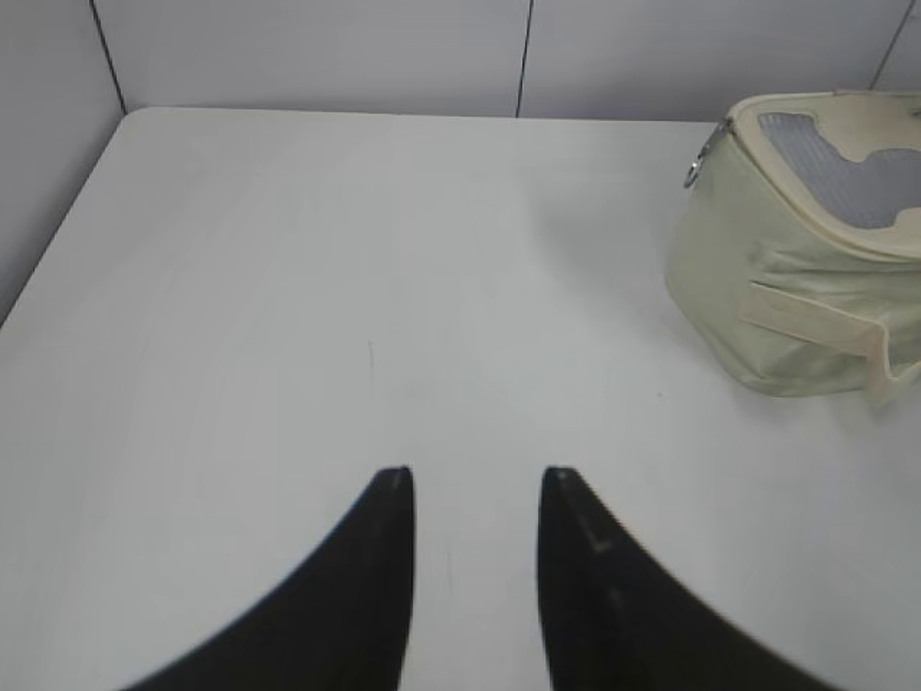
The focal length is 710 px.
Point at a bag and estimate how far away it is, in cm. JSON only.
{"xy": [785, 275], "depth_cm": 41.3}
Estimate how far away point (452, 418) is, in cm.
43.7
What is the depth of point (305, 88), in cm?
69.5
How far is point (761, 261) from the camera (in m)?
0.418
